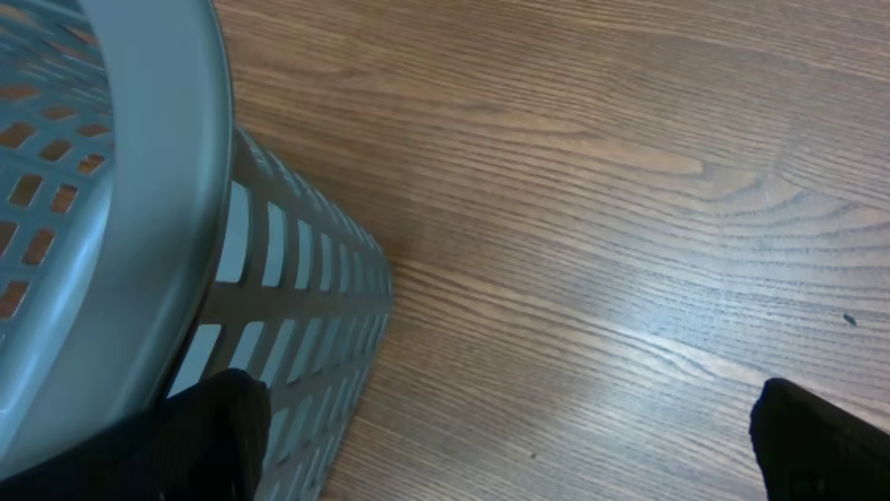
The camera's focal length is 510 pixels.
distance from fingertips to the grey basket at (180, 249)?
approx 6.0 centimetres
